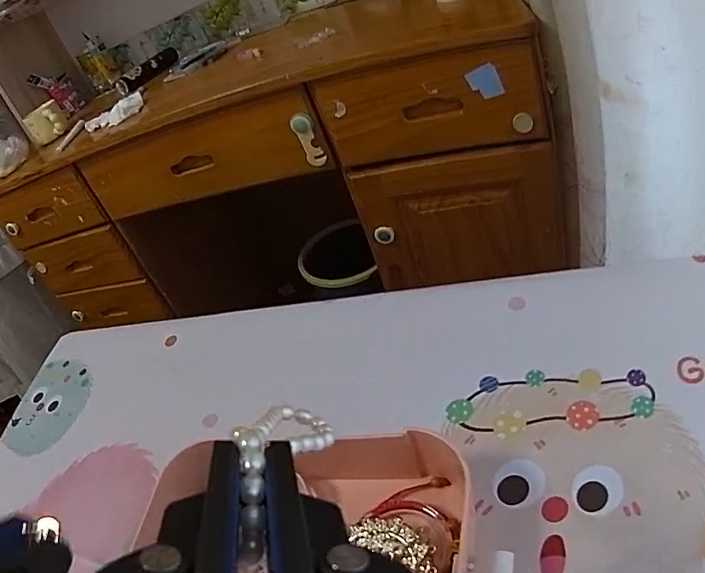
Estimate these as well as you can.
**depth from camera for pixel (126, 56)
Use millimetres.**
Depth: 1253 millimetres.

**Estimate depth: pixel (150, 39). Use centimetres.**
Somewhere near 121.6 centimetres.

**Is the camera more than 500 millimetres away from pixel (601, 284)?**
No

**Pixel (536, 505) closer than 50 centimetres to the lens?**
Yes

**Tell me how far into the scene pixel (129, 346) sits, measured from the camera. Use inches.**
It's roughly 18.0 inches from the lens.

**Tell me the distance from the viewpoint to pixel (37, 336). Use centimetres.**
Depth: 121.6 centimetres.

